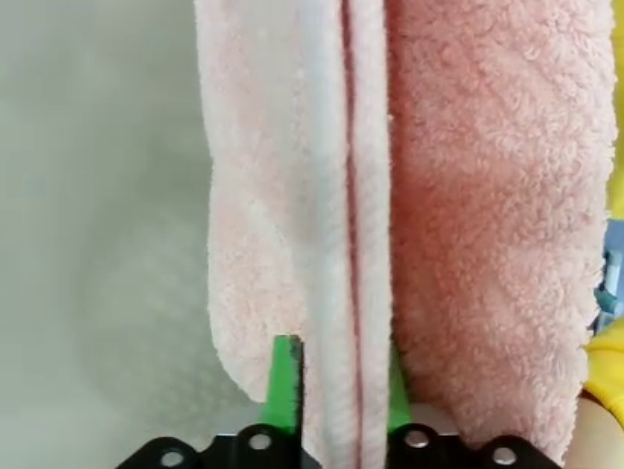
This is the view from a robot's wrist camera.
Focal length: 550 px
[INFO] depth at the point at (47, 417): 48 centimetres
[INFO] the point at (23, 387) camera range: 47 centimetres
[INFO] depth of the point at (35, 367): 47 centimetres
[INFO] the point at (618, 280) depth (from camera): 184 centimetres
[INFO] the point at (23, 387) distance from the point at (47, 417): 4 centimetres
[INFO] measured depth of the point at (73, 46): 42 centimetres
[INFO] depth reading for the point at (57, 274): 46 centimetres
